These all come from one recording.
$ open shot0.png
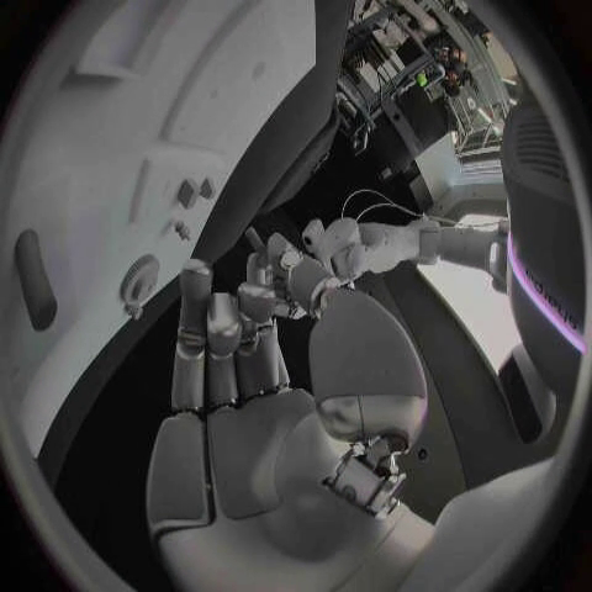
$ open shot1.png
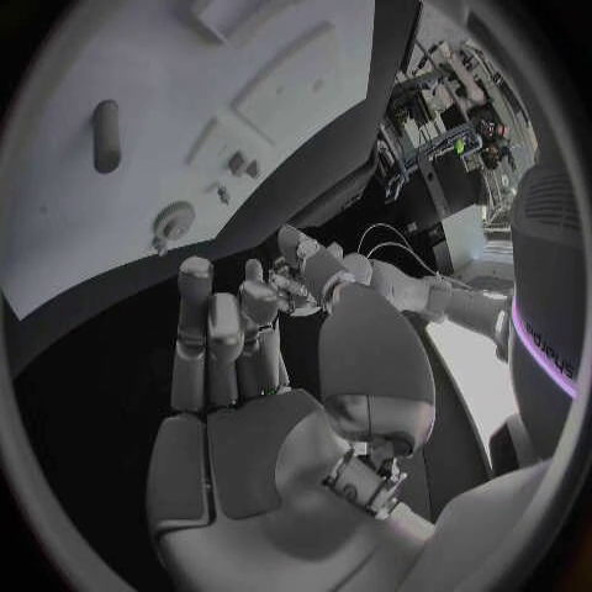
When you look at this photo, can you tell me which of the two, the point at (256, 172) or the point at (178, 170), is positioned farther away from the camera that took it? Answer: It's the point at (256, 172).
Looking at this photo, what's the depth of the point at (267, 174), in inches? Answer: Approximately 10.6 inches.
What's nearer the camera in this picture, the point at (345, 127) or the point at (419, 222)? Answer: The point at (345, 127) is nearer the lens.
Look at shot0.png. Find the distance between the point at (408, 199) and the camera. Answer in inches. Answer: The point at (408, 199) sits about 102.0 inches away.
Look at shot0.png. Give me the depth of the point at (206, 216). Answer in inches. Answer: 10.0 inches.
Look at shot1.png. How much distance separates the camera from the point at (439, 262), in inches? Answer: It's 100.6 inches away.
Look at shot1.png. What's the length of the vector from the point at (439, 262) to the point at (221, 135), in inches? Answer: Around 154.2 inches.
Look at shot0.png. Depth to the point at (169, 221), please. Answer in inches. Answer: Around 6.3 inches.
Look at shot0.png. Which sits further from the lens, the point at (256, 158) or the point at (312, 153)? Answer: The more distant is the point at (312, 153).
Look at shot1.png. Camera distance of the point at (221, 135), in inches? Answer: Approximately 5.1 inches.
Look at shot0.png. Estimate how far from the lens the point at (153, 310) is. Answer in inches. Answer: Depth: 10.8 inches.
